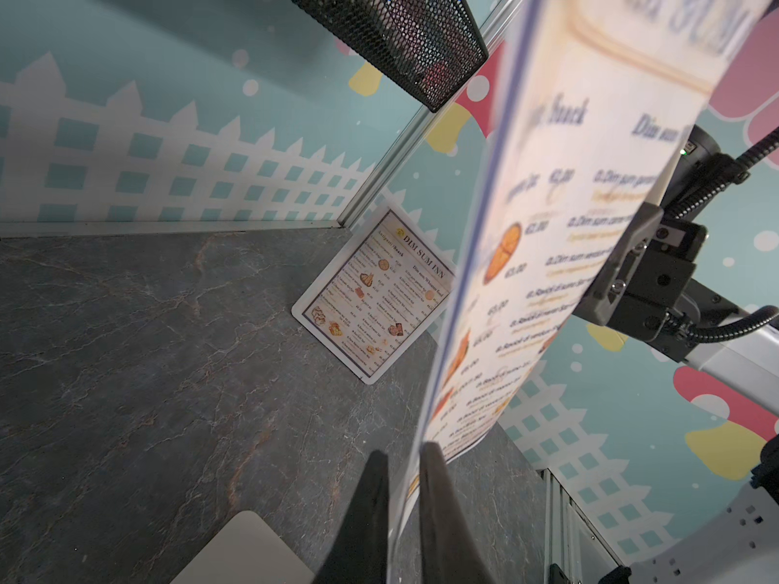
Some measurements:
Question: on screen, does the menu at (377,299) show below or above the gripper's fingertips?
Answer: Above.

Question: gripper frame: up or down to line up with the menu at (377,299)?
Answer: Down.

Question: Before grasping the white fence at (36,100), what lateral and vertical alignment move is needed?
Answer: Left by 31.2 cm, then up by 9.3 cm.

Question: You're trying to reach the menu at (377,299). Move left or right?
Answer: Left.

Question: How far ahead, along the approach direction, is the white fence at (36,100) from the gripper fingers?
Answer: Approx. 25.5 cm.

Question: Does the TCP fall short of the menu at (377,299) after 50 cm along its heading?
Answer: No.

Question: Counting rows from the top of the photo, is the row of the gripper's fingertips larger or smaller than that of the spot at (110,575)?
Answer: Smaller.

